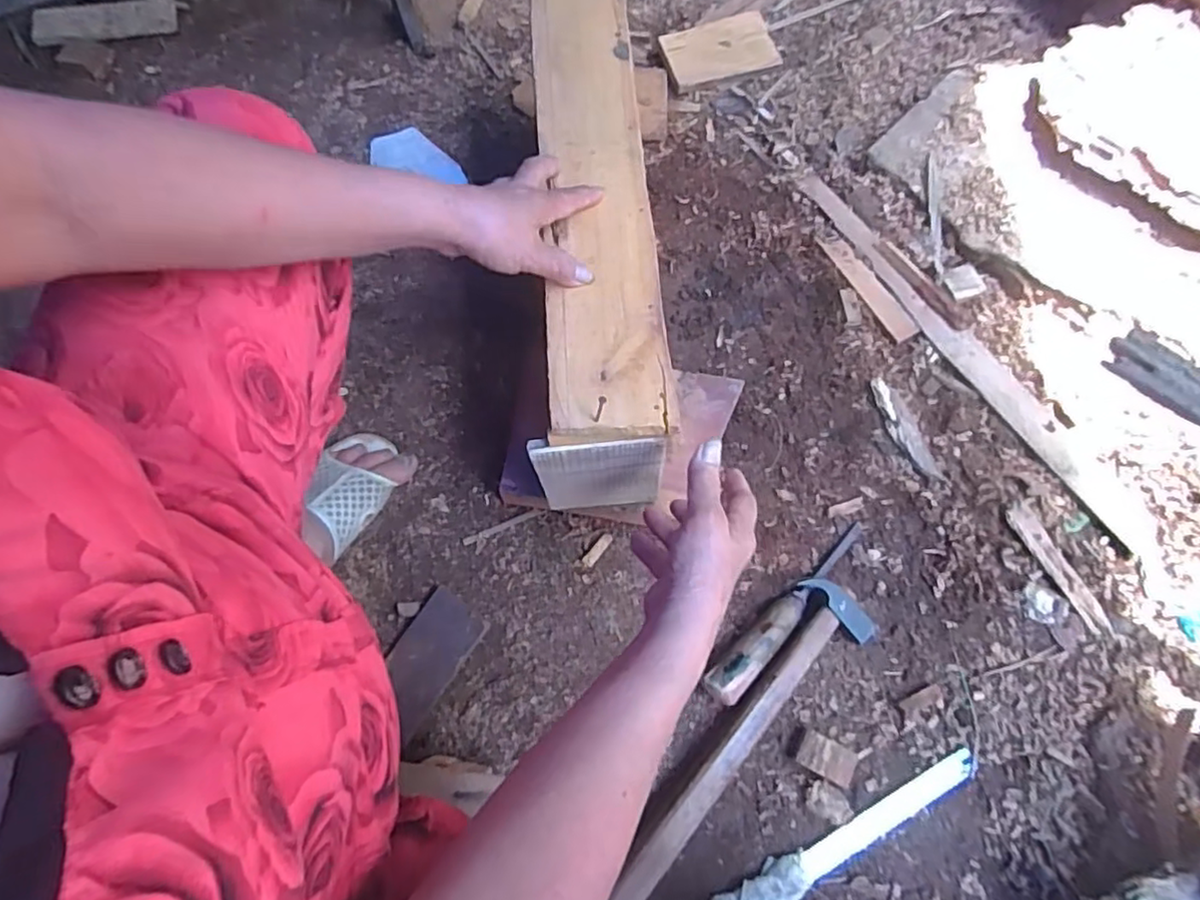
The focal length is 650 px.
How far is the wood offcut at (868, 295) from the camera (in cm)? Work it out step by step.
Edge pixels: (827, 237), (910, 338)
Real size ≈ 14.8 cm
Apparent size = √((910 − 827)² + (338 − 237)²) = 131 px
Distance from the camera = focal length × real size ÷ apparent size = 650 × 14.8 ÷ 131 = 73.4 cm
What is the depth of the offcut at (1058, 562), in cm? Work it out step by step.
Edge pixels: (1010, 505), (1112, 636)
Real size ≈ 15.8 cm
Apparent size = √((1112 − 1010)² + (636 − 505)²) = 166 px
Distance from the camera = focal length × real size ÷ apparent size = 650 × 15.8 ÷ 166 = 61.9 cm
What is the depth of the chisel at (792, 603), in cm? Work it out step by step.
Edge pixels: (858, 523), (712, 698)
Real size ≈ 21.2 cm
Apparent size = √((858 − 712)² + (698 − 523)²) = 228 px
Distance from the camera = focal length × real size ÷ apparent size = 650 × 21.2 ÷ 228 = 60.4 cm
